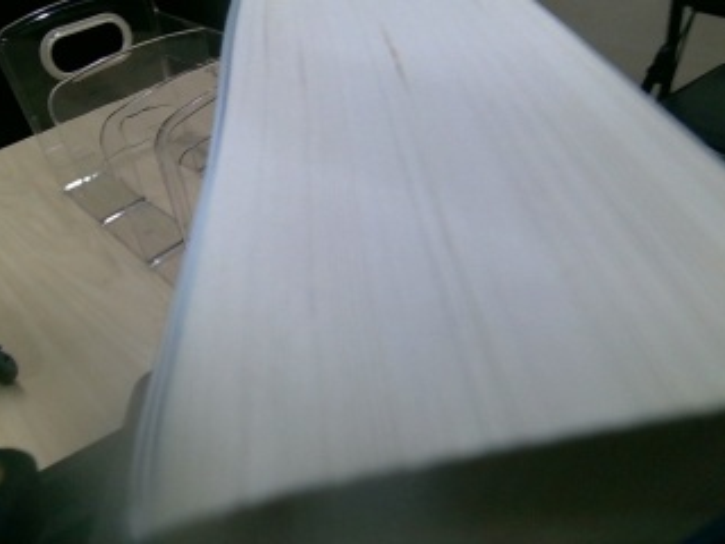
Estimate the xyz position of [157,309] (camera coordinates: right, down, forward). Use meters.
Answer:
(-0.145, 0.026, 0.336)

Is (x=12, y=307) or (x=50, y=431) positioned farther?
(x=12, y=307)

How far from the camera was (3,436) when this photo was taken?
0.868 ft

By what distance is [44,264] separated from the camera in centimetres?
36.7

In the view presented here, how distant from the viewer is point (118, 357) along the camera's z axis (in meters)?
0.306

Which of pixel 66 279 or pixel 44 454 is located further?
pixel 66 279

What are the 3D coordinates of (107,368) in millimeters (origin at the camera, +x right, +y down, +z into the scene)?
(-163, 62, 299)

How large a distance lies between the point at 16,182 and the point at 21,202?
3.7 centimetres

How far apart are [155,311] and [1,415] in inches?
4.34

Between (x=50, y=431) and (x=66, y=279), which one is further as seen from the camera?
(x=66, y=279)

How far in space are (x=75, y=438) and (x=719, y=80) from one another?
1.341 metres

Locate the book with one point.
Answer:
(467, 248)

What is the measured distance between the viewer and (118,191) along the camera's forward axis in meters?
0.433

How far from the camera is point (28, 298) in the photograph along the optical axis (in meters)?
0.342

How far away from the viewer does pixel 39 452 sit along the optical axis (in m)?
0.259

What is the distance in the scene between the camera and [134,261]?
36.9cm

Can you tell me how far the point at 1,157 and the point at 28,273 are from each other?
0.666 ft

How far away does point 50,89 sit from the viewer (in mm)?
380
